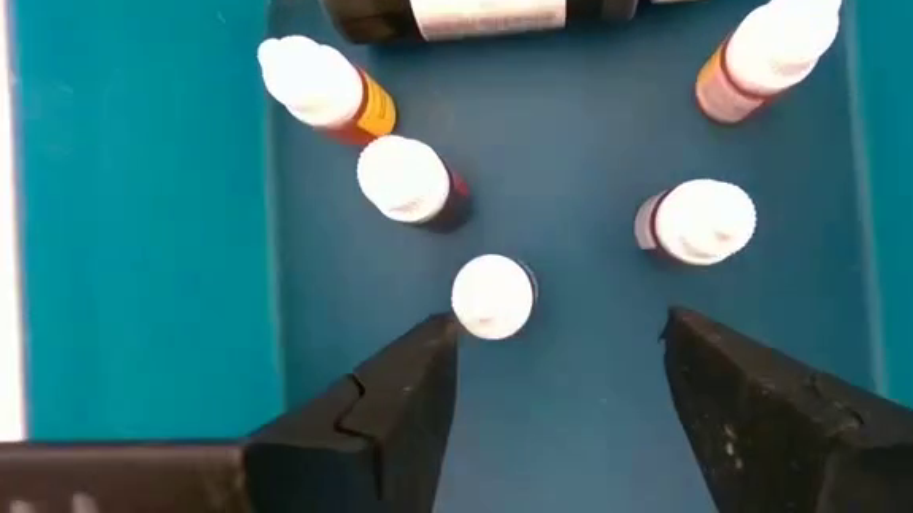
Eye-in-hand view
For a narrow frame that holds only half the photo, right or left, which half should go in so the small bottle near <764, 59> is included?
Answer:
right
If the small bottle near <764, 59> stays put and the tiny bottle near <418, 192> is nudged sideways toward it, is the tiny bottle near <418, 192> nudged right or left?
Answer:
right
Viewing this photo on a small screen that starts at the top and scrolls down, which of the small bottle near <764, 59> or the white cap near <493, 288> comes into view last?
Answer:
the white cap
